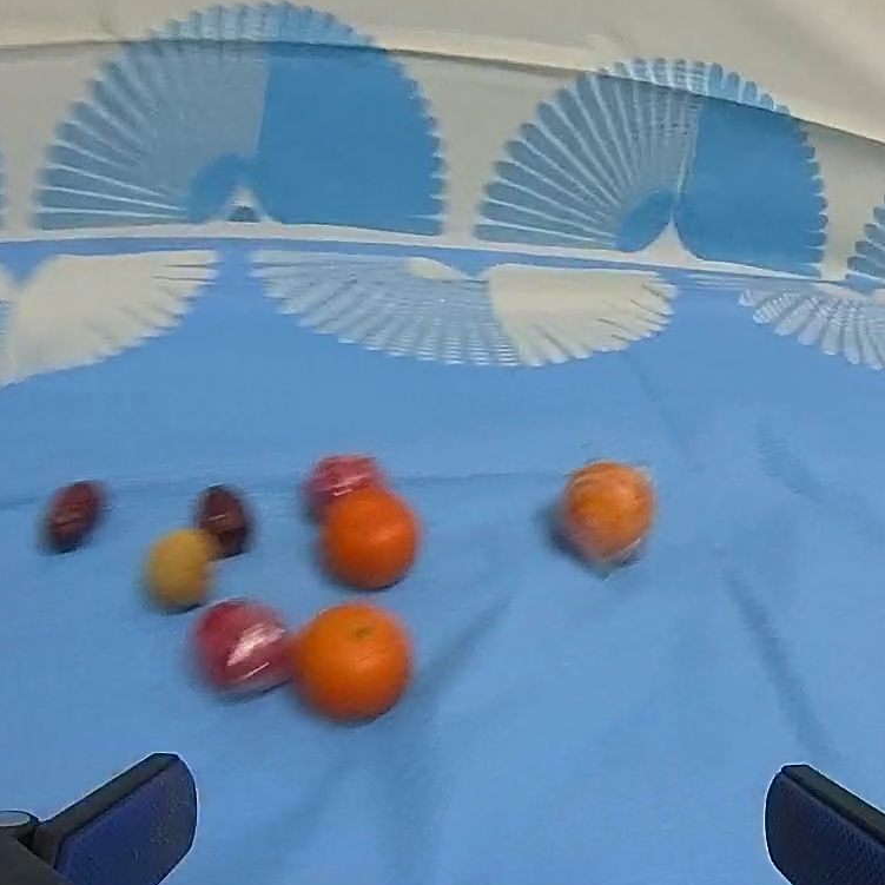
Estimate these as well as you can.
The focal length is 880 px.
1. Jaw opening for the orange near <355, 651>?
That'd be about 3.7 cm.
